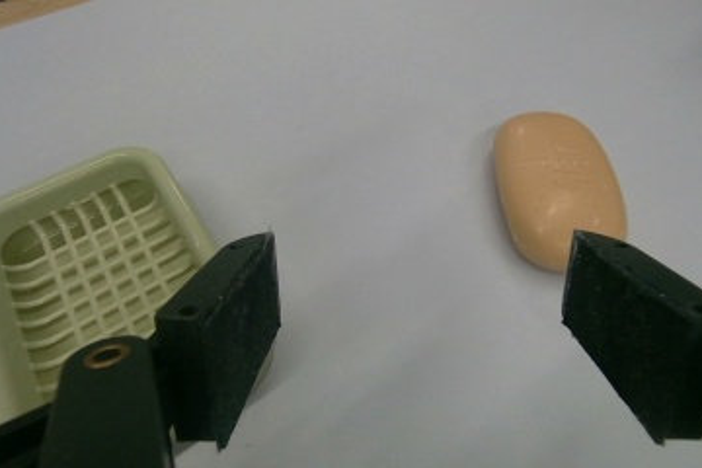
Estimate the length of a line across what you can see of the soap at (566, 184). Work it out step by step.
True size ≈ 5.4 cm
Opposite edges: (501, 206), (610, 170)
Apparent size = √((610 − 501)² + (206 − 170)²) = 115 px
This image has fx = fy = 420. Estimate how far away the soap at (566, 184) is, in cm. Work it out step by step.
Depth = focal length × true size ÷ apparent size = 420 × 5.4 ÷ 115 = 19.7 cm
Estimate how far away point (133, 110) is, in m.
0.248
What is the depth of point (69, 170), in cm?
18.4
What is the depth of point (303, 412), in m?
0.164
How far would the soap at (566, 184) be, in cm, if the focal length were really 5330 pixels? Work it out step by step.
Depth = focal length × true size ÷ apparent size = 5330 × 5.4 ÷ 115 = 250.3 cm
